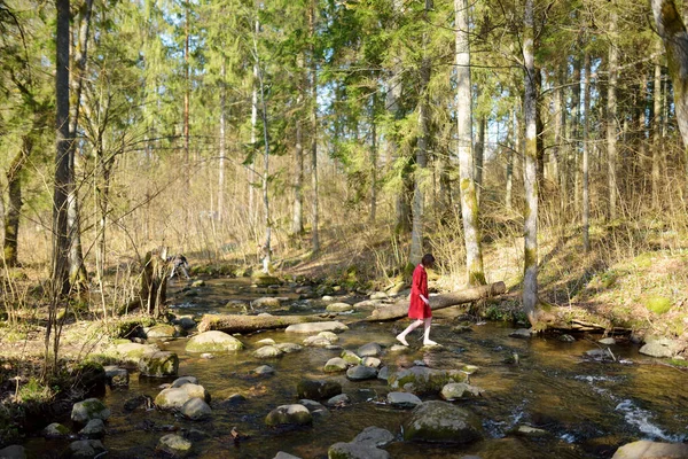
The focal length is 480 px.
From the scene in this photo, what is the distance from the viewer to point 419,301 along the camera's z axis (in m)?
8.50

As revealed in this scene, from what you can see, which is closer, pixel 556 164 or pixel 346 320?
pixel 346 320

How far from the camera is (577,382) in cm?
648

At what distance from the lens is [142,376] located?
22.7 ft

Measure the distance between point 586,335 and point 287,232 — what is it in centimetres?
1932

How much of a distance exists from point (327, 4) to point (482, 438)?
767 inches

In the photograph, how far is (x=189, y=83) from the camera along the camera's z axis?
30.1 m

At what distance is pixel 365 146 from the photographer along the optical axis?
16469 mm

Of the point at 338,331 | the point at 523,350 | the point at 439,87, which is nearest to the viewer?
the point at 523,350

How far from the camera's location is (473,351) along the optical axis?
8.24 meters

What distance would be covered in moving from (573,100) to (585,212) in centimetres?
1566

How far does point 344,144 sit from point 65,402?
39.6ft

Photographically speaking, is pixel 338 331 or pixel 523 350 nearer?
pixel 523 350

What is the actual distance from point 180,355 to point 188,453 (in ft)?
12.7

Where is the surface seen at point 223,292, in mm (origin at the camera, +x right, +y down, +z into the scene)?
(-4080, 2108, 16328)

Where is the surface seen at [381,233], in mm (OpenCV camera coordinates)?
(1517, 163, 19703)

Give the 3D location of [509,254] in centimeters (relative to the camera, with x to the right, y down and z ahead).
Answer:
(493, 73, 1441)

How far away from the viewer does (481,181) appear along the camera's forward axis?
1997cm

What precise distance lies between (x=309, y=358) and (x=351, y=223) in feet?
37.9

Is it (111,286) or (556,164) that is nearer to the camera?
(111,286)

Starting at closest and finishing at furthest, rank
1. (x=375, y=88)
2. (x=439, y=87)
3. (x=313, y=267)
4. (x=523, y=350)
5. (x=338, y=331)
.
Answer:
(x=523, y=350)
(x=338, y=331)
(x=439, y=87)
(x=375, y=88)
(x=313, y=267)

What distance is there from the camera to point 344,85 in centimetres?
1714

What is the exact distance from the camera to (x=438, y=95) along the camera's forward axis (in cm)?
1473
